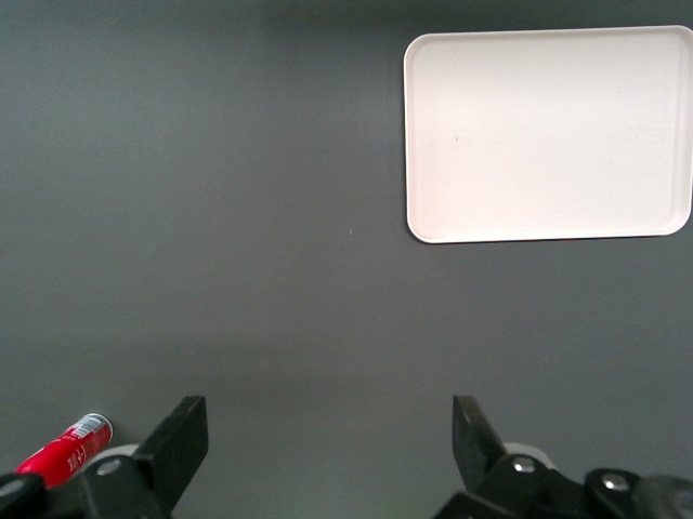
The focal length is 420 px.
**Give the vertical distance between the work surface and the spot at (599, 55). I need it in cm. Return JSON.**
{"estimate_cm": 0.0}

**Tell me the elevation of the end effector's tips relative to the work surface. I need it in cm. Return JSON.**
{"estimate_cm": 41.5}

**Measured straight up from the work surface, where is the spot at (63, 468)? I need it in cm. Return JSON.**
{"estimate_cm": 9.2}

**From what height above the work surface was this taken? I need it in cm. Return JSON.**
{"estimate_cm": 56.2}

